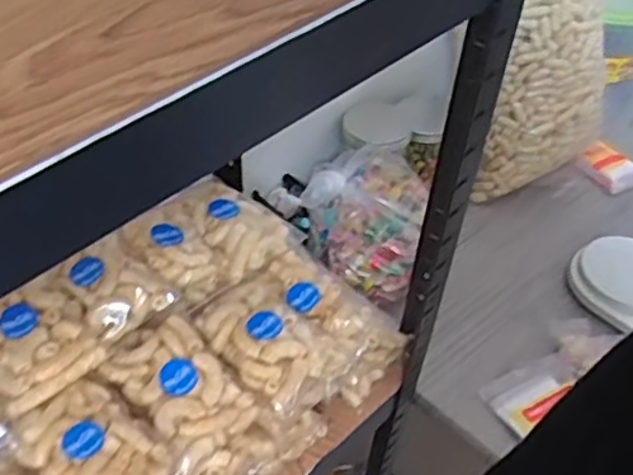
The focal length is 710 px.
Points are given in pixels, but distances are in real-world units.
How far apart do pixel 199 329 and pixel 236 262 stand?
73 millimetres

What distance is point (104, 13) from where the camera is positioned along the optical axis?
11.75 inches

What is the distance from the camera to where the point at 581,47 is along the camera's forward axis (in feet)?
3.153

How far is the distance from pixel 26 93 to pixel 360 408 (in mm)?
508

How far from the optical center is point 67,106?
0.254 m

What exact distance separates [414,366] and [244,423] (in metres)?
0.234

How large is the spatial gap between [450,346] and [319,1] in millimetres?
630

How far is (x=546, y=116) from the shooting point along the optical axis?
0.982m

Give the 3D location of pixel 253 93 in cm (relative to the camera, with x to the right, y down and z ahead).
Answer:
(-2.9, -6.4, 31.7)

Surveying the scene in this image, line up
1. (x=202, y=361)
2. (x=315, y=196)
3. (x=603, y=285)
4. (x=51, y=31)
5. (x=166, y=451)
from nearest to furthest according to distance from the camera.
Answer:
1. (x=51, y=31)
2. (x=166, y=451)
3. (x=202, y=361)
4. (x=315, y=196)
5. (x=603, y=285)

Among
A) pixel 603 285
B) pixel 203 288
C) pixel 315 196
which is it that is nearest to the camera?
pixel 203 288

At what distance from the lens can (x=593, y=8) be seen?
96.6cm

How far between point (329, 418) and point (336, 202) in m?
0.281

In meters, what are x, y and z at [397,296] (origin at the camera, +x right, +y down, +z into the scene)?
(0.092, 0.070, 0.856)

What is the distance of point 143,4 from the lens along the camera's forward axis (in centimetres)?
30.2

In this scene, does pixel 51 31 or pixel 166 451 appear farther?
pixel 166 451

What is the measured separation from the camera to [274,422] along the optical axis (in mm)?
577

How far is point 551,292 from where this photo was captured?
0.947 meters

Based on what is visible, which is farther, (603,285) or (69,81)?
(603,285)

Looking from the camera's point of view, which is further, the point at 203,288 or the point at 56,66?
the point at 203,288

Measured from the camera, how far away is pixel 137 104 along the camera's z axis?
0.852ft

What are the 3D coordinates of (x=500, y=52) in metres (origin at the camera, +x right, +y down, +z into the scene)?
(0.114, -0.116, 0.470)

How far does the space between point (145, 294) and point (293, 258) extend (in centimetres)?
15.5
